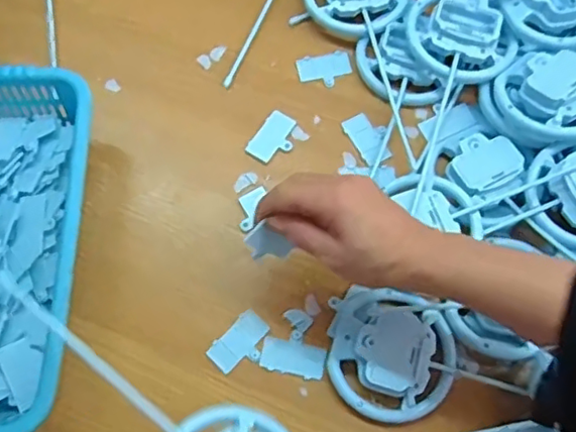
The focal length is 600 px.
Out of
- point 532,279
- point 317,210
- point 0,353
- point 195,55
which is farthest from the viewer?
point 195,55

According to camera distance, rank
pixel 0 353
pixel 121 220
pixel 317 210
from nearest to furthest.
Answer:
pixel 317 210 < pixel 0 353 < pixel 121 220

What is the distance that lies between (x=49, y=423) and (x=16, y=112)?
0.273m

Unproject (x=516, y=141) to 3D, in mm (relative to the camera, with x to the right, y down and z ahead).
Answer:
(206, -67, 544)

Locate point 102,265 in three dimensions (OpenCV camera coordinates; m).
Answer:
(-0.163, 0.044, 0.532)

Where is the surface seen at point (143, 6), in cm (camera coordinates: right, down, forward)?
(-15.0, -21.8, 63.0)

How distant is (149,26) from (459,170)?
0.344 metres

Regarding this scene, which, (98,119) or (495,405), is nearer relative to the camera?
(495,405)

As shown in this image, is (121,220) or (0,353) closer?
(0,353)

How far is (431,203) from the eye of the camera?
511 millimetres

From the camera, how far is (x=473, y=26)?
561 mm

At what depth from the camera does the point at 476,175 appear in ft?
1.748

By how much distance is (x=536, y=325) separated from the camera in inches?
14.25

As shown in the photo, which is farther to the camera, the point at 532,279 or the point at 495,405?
the point at 495,405

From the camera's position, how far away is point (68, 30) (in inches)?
24.45

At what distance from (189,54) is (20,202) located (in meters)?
0.223

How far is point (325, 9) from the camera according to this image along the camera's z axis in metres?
0.604

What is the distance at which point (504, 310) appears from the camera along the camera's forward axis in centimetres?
36.9

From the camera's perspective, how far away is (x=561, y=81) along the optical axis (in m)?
0.527

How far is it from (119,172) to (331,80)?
0.224 metres

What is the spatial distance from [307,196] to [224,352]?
17.4cm

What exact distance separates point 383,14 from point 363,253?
325 mm

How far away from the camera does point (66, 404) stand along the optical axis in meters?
0.478
